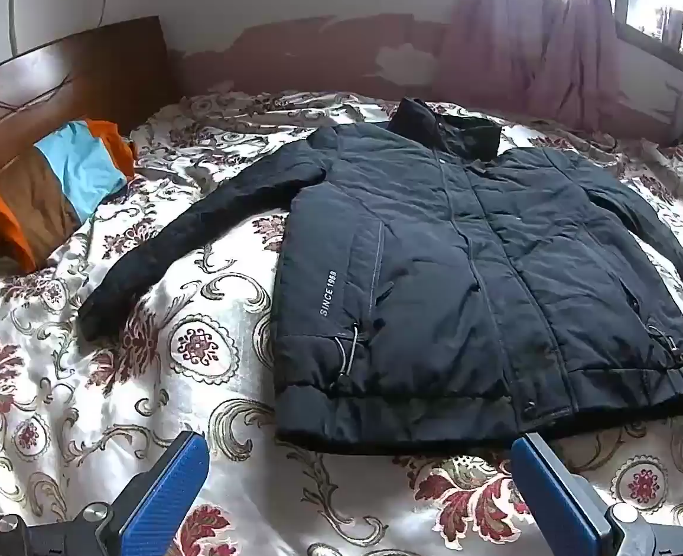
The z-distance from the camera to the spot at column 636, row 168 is 90 cm.
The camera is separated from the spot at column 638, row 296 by 33 cm.
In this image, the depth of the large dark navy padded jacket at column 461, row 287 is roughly 36 cm.
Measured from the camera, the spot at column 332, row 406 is 27 cm away.
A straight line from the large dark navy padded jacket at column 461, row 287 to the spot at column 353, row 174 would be 27 cm long.
